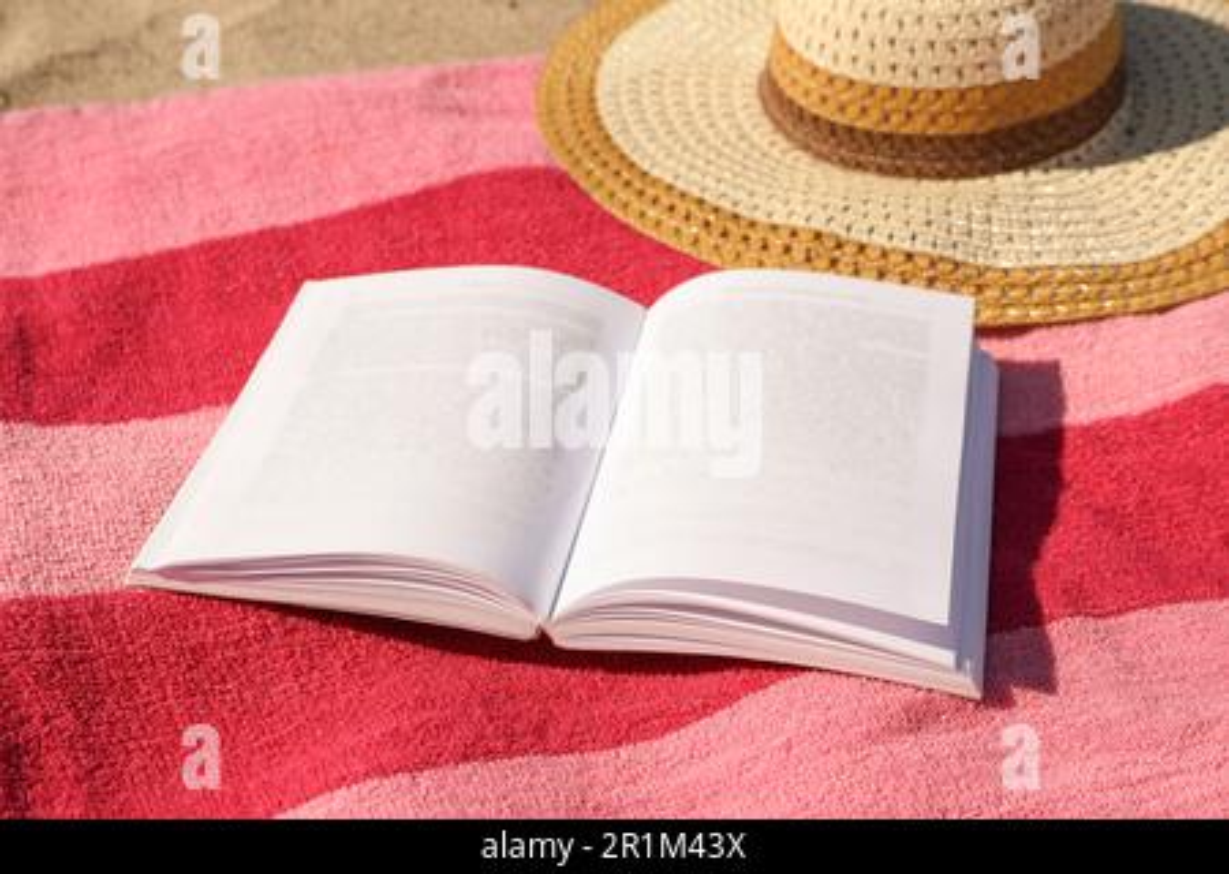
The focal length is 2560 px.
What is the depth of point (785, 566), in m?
0.865
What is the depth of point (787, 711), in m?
0.869
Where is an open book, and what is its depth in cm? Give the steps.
Position in the image: (615, 465)
Edges: (206, 457), (992, 473)
Size in pixels = √((992 − 206)² + (473 − 457)²) = 786 px
Actual size ≈ 28.1 cm
Distance from the camera = focal length × actual size ÷ size in pixels = 2560 × 28.1 ÷ 786 = 91.5 cm
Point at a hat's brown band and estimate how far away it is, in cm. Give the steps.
Position in the image: (938, 146)
Edges: (782, 132), (1104, 124)
Size in pixels = √((1104 − 782)² + (132 − 124)²) = 322 px
Actual size ≈ 13.7 cm
Distance from the camera = focal length × actual size ÷ size in pixels = 2560 × 13.7 ÷ 322 = 108.9 cm
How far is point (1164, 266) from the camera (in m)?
1.043
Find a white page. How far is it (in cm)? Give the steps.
Position in the image: (400, 432)
Edges: (137, 564), (634, 340)
Size in pixels = √((634 − 137)² + (564 − 340)²) = 545 px
Actual size ≈ 19.9 cm
Distance from the camera = focal length × actual size ÷ size in pixels = 2560 × 19.9 ÷ 545 = 93.5 cm
